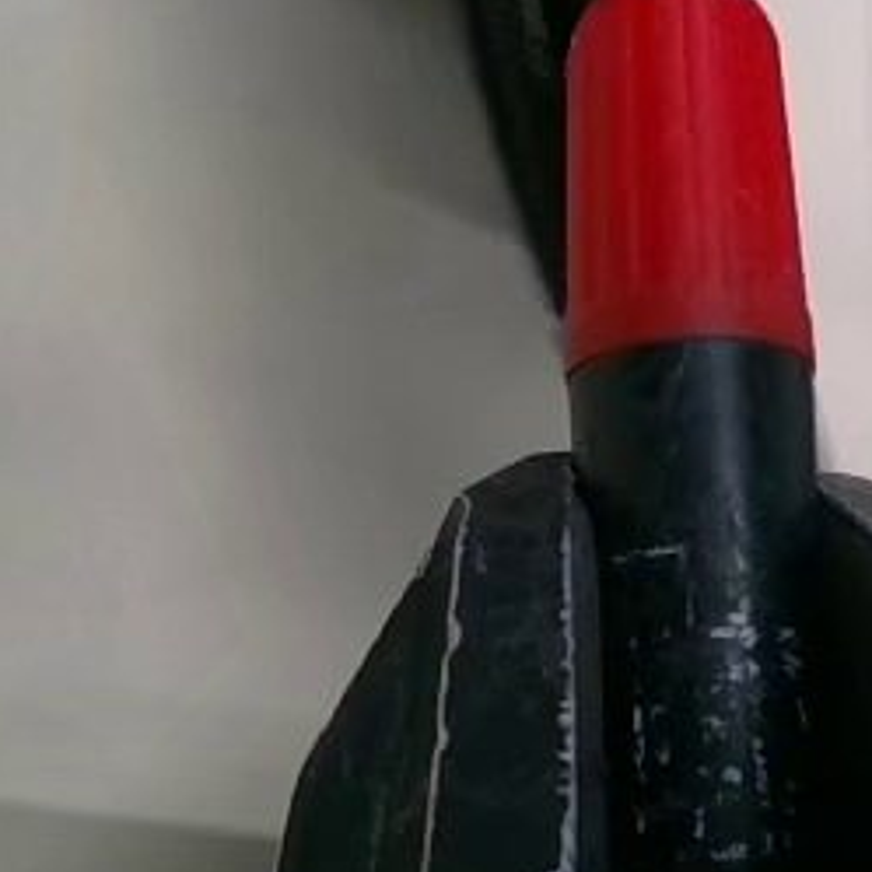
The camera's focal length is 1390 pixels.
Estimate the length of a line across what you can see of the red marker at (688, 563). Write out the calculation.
Real size ≈ 1.2 cm
Edges: (604, 568), (800, 557)
Size in pixels = sqrt((800 - 604)^2 + (568 - 557)^2) = 196 px
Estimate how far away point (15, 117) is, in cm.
15.8
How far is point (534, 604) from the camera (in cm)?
7.5
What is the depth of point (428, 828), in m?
0.060
